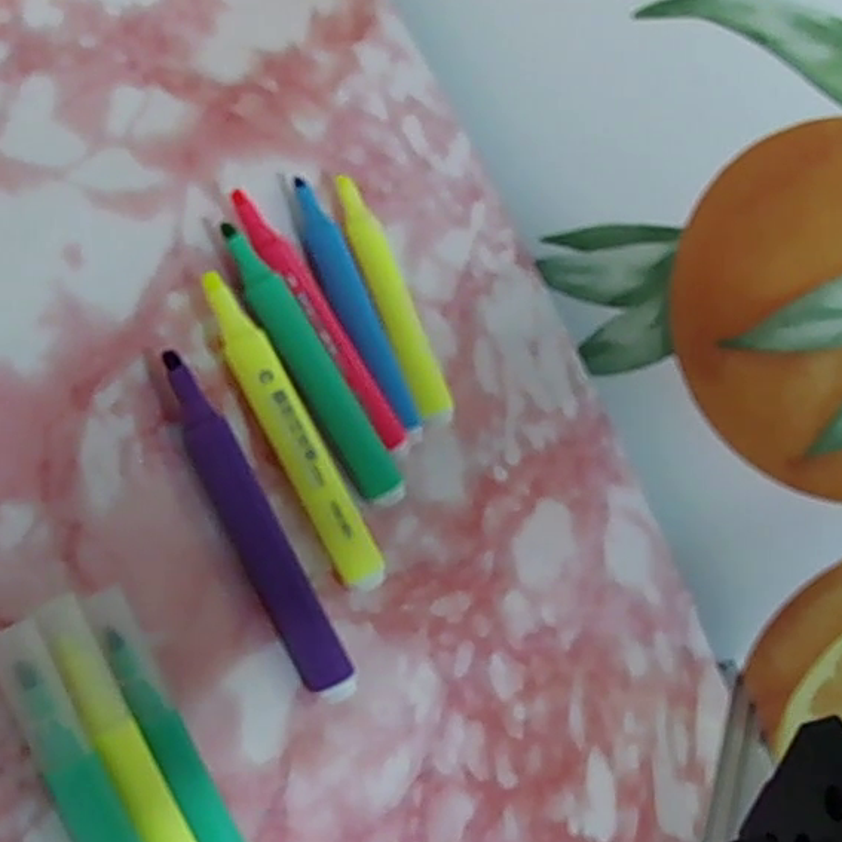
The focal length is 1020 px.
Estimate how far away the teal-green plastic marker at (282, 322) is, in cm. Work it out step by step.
Physical size ≈ 12.0 cm
Endpoints: (223, 225), (391, 501)
Size in the image = √((391 − 223)² + (501 − 225)²) = 323 px
Distance from the camera = focal length × physical size / size in the image = 1020 × 12.0 / 323 = 37.9 cm
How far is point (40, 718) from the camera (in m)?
0.226
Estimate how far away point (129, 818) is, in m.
0.233
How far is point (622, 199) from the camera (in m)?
0.623
